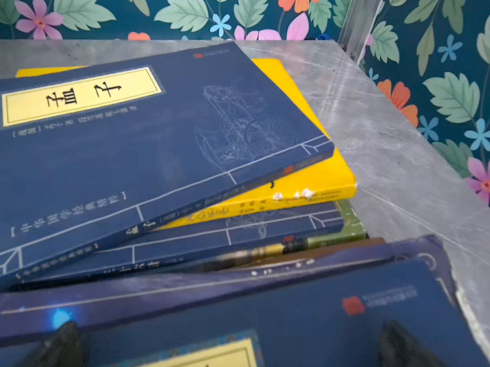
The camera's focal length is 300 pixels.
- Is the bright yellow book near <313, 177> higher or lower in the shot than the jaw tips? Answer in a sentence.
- The bright yellow book near <313, 177> is higher in the shot.
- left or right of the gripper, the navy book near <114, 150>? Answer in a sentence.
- Aligning the TCP with the navy book near <114, 150> requires a shift to the left.
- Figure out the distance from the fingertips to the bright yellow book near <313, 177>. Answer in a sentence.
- From the end effector fingertips to the bright yellow book near <313, 177> it is 10.4 centimeters.
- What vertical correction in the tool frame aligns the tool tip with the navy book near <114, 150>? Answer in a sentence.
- The gripper-frame vertical offset from the gripper line to the navy book near <114, 150> comes out to 2.3 centimeters up.
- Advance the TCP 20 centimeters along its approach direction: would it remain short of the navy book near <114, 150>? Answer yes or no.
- no
